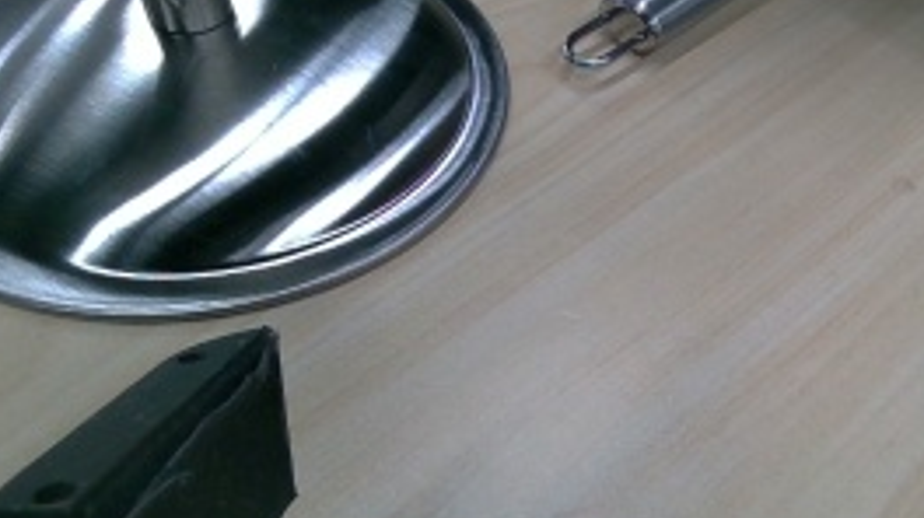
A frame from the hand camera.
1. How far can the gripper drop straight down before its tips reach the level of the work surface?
3.5 centimeters
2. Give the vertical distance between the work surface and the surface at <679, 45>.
0.0 centimeters
